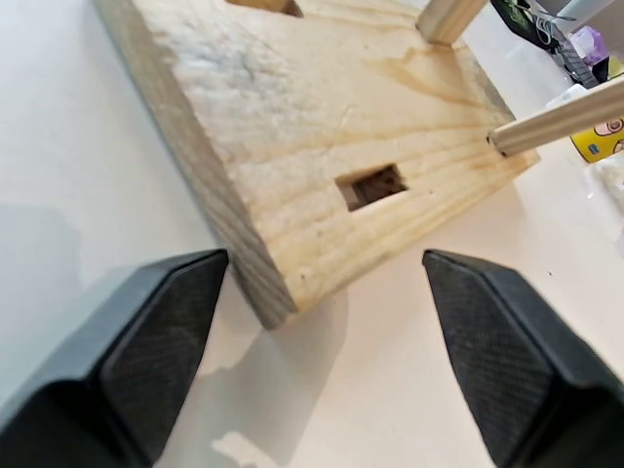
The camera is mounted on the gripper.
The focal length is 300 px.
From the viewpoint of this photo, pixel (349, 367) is 10.4 centimeters away.
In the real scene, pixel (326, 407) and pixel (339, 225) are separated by 5.7 centimeters, point to point.
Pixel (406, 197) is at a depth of 11.4 centimeters.
